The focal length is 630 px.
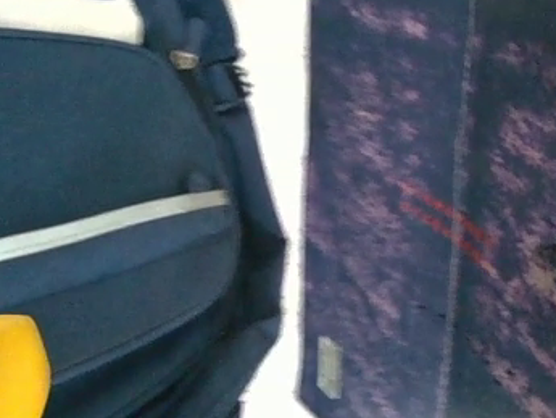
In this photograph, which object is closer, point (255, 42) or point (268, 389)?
point (268, 389)

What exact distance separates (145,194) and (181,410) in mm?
106

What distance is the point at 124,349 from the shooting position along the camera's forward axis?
0.283m

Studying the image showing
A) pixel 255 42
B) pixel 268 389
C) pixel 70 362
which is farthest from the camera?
pixel 255 42

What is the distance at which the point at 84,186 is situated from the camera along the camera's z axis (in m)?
0.301

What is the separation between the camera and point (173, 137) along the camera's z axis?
359mm

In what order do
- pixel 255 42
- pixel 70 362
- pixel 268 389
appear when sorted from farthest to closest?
pixel 255 42 → pixel 268 389 → pixel 70 362

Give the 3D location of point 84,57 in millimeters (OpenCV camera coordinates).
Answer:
(-97, -77, 327)

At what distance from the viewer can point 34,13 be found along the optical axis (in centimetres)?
32.6

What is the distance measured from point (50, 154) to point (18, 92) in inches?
1.20

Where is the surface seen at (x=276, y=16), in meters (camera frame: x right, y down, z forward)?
(-0.001, -0.208, 0.674)

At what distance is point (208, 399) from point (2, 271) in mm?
116

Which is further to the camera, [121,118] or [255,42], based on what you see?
[255,42]

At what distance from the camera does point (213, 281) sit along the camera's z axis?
0.340 meters

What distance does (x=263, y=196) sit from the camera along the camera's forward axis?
41.3cm

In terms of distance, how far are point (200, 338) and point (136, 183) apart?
0.086m

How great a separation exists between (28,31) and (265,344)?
0.200 m

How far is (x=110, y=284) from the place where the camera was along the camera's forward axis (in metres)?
0.293

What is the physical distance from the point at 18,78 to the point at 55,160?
4.1 centimetres

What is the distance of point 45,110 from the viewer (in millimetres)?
296

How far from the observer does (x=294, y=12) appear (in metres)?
0.712

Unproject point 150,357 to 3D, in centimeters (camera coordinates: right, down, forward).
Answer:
(-5.8, 6.8, 30.8)
